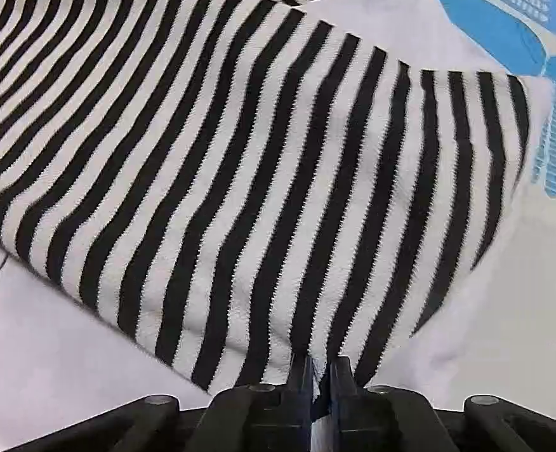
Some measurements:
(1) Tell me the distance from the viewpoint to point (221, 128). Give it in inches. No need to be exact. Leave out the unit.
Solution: 8
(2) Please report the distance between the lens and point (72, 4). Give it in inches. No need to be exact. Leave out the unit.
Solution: 9
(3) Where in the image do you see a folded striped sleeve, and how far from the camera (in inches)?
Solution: (200, 134), 8 inches
